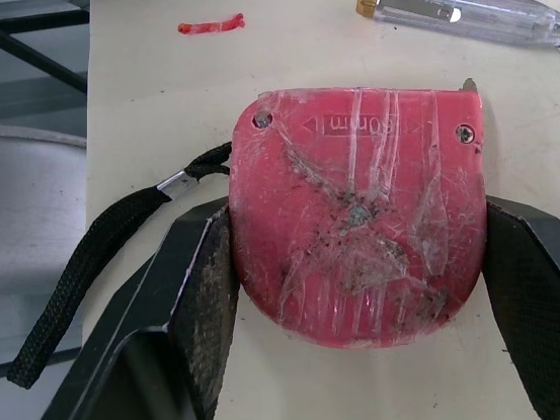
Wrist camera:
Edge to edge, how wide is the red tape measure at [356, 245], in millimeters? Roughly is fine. around 55 mm
